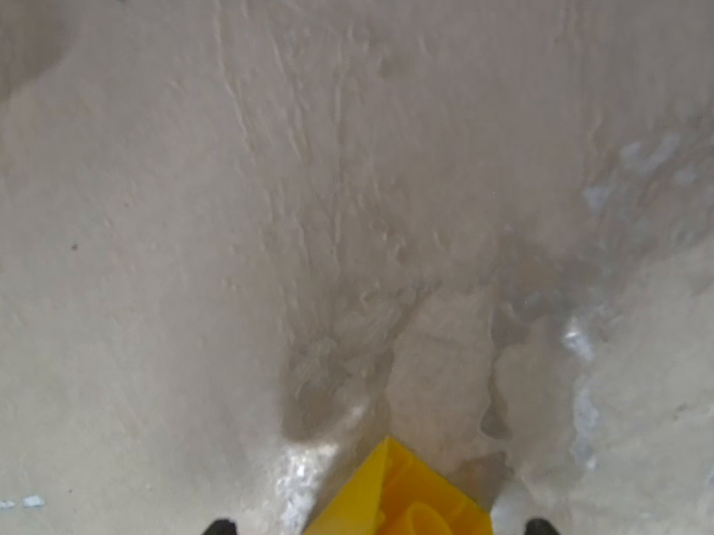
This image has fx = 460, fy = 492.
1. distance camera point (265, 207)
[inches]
Approximately 4.0 in.
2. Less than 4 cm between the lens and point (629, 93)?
No.
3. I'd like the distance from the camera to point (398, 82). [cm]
Approximately 9.2 cm.
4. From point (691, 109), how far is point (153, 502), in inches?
Approximately 5.9 in.
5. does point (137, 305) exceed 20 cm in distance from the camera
No.
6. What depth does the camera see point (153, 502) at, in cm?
Approximately 12.5 cm.
